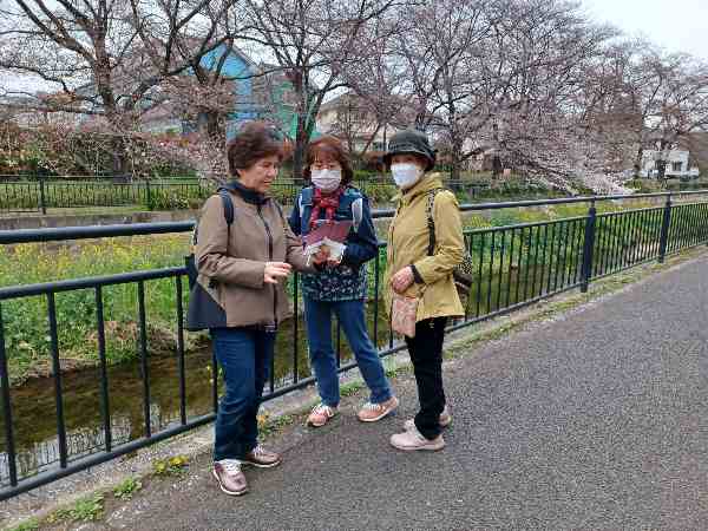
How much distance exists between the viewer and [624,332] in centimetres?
491

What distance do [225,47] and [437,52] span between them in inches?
290

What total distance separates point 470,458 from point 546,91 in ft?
75.3

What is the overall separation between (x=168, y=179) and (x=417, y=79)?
9723 millimetres

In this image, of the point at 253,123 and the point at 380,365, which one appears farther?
the point at 380,365

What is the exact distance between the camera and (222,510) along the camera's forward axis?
232cm

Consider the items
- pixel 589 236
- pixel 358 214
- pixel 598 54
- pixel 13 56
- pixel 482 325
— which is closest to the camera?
pixel 358 214

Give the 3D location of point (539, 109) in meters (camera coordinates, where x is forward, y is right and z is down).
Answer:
(22.25, 7.51, -6.32)

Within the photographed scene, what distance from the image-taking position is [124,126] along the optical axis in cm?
1411

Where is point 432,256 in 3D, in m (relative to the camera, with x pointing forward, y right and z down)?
(2.60, 0.37, -0.04)

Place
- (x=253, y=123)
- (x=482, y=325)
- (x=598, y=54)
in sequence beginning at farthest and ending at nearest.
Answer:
(x=598, y=54) > (x=482, y=325) > (x=253, y=123)

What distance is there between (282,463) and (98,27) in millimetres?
14448

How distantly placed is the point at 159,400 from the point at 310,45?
13356 millimetres

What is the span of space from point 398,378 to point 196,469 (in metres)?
1.60

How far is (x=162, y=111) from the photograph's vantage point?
17.3 m

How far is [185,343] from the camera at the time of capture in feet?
21.3

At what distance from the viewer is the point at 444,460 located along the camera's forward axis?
2738 millimetres

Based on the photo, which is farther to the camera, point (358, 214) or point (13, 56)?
point (13, 56)

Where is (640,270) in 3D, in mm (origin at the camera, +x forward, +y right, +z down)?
(7809, 4058, 75)

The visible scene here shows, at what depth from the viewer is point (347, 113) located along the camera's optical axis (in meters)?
27.8

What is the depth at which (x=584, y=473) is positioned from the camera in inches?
103

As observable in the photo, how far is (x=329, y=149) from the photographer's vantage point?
2646 mm

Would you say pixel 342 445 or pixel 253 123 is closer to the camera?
pixel 253 123
